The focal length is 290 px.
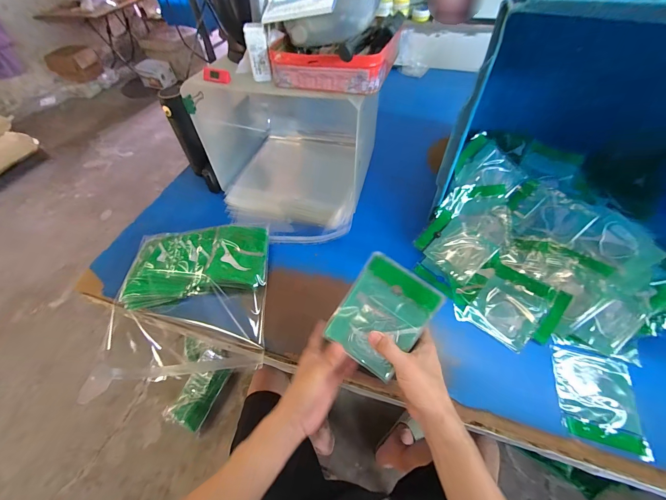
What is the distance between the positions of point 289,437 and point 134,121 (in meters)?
2.644

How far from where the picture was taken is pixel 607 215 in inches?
20.45

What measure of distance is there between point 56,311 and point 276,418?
5.529 ft

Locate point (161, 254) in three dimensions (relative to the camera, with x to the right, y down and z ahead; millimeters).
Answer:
(-356, 9, 596)

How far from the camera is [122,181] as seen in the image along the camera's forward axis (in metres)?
1.843

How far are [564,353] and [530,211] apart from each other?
26.5 cm

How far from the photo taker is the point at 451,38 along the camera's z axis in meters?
1.065

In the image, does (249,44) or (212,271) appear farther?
(212,271)

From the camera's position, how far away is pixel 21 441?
1099mm

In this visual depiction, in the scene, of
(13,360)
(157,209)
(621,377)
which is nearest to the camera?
(621,377)

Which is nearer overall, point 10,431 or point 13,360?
point 10,431

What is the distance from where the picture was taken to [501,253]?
1.869 feet

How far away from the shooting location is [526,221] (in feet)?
1.865

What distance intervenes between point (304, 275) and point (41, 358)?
1444 mm

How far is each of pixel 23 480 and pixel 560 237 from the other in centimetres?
181.5

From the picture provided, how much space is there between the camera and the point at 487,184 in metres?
0.586

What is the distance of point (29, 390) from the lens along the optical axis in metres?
1.195

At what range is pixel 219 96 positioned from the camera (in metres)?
0.778

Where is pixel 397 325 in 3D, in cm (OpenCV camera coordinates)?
(8.6, 10.1, 38.4)

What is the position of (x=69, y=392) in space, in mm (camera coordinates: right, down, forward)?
(-1107, 598, 1202)

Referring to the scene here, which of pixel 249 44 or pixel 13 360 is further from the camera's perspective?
pixel 13 360

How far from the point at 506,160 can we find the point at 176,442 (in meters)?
1.375

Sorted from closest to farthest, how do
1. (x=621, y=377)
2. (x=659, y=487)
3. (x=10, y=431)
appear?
1. (x=659, y=487)
2. (x=621, y=377)
3. (x=10, y=431)
